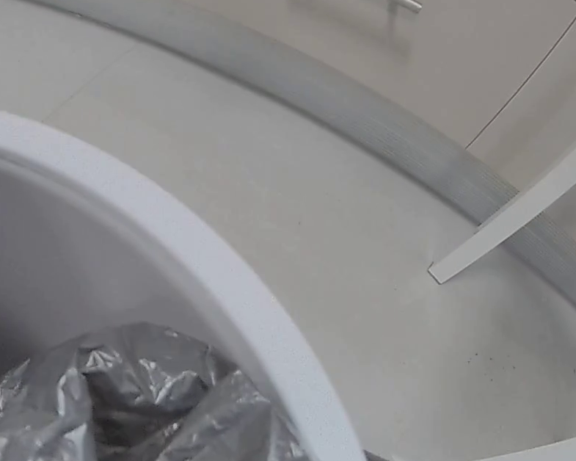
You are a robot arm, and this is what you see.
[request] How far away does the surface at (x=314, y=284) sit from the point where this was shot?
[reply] Roughly 16.4 in.
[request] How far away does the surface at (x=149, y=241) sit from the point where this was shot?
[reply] Roughly 3.0 in.
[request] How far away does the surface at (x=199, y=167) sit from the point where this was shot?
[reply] Roughly 17.2 in.
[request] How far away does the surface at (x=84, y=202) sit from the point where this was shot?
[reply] Roughly 2.9 in.
